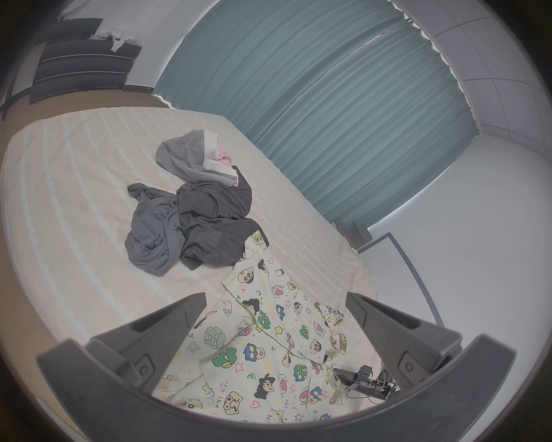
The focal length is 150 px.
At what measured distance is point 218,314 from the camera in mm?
273

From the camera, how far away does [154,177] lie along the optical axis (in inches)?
13.26

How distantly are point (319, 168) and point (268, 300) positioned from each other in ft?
4.76

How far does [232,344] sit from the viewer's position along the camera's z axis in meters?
0.23

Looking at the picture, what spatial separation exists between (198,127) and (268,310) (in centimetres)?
93.1

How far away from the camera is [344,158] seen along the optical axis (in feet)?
4.59

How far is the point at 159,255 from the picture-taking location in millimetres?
227

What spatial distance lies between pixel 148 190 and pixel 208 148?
22.4cm

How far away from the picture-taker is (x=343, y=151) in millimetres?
1363

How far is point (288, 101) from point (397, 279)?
1.86m

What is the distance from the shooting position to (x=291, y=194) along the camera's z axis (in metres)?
1.11

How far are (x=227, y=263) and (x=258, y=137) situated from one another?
1449mm

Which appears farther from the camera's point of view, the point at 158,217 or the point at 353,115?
the point at 353,115

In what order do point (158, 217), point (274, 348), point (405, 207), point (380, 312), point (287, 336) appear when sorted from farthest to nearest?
point (405, 207)
point (287, 336)
point (274, 348)
point (158, 217)
point (380, 312)

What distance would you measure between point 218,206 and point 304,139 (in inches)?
53.20

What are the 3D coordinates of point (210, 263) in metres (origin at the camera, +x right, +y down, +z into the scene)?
(-0.145, 0.095, 0.308)

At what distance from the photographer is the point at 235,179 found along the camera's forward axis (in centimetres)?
48.1

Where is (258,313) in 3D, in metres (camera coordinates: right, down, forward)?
(-0.043, 0.230, 0.331)

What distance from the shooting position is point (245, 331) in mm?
282

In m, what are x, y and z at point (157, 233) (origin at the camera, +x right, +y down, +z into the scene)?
(-0.225, 0.024, 0.237)

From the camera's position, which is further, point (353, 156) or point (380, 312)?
point (353, 156)

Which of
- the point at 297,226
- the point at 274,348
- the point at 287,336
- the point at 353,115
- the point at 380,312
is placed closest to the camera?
the point at 380,312

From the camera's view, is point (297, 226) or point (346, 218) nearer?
point (297, 226)
